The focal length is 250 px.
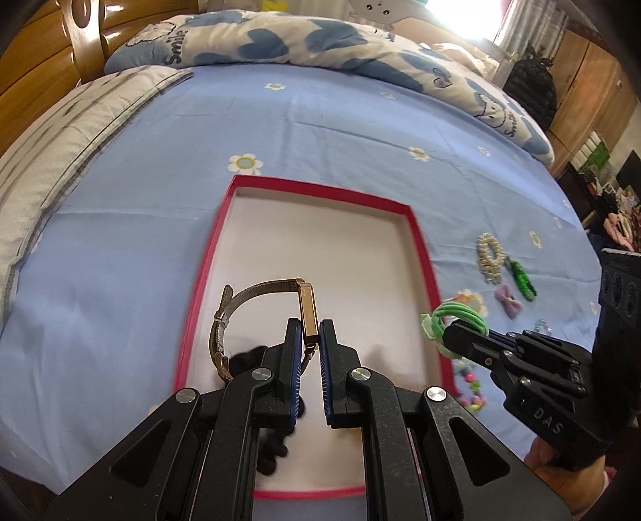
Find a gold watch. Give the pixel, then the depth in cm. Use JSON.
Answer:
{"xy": [308, 308], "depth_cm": 12.3}

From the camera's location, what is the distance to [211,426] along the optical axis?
0.063m

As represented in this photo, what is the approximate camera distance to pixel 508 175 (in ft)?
1.633

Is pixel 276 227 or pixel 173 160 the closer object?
pixel 276 227

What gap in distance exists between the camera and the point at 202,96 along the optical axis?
39.6 centimetres

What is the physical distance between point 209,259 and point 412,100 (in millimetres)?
748

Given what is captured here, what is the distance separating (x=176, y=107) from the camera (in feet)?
1.192

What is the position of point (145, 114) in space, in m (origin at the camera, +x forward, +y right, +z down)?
(0.342, -0.326, -0.297)

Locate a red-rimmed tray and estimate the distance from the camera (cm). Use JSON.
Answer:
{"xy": [420, 240], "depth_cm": 25.5}

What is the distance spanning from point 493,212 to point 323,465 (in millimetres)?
477

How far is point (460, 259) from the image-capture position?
286mm

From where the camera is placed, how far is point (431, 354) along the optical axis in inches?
7.91

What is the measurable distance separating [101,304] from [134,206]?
0.125 meters

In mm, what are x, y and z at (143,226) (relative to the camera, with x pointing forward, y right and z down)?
(223, -180, -41)

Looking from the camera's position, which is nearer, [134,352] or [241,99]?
[134,352]

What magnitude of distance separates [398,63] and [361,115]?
0.391 m

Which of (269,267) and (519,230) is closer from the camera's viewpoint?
(269,267)

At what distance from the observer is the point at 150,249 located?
211 mm

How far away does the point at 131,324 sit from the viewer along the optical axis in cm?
16.9
